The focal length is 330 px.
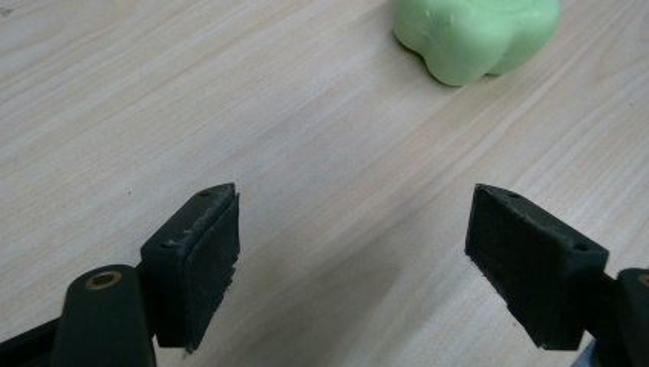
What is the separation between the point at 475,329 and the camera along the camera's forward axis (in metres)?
0.125

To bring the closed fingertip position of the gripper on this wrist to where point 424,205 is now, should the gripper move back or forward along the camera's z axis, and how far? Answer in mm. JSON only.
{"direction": "forward", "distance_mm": 25}

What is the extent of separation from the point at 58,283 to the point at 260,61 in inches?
4.66

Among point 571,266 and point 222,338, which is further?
point 222,338

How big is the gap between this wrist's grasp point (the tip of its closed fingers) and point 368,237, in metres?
0.025

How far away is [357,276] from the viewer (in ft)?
0.419

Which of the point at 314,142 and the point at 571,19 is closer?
the point at 314,142

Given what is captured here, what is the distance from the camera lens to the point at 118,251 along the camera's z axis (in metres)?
0.124

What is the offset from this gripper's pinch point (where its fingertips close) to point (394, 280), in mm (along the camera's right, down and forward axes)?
(17, 30, 15)

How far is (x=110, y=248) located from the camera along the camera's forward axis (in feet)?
0.406

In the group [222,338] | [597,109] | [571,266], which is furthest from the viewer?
[597,109]

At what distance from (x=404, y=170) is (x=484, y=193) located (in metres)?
0.054

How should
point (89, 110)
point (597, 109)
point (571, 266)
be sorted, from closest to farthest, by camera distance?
point (571, 266) → point (89, 110) → point (597, 109)

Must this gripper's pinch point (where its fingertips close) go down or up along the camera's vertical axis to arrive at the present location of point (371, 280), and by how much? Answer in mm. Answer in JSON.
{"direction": "down", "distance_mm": 30}

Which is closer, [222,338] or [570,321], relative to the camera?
[570,321]

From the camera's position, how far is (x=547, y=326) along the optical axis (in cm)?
6.9

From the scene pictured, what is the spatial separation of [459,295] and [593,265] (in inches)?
2.79

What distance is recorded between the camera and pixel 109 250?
0.405ft

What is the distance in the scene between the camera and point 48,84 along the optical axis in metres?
0.141

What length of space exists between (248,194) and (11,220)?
0.088 metres

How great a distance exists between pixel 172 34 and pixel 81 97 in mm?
48

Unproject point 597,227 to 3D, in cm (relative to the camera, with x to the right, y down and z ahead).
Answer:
(11.7, 1.9, 14.2)

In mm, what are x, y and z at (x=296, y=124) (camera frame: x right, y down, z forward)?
(-12, -26, 144)

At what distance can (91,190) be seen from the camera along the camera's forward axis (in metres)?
0.129

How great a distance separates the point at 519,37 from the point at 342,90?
0.242 feet

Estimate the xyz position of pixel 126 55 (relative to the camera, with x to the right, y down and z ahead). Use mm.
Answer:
(-89, -57, 148)

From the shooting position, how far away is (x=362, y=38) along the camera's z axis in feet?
0.525
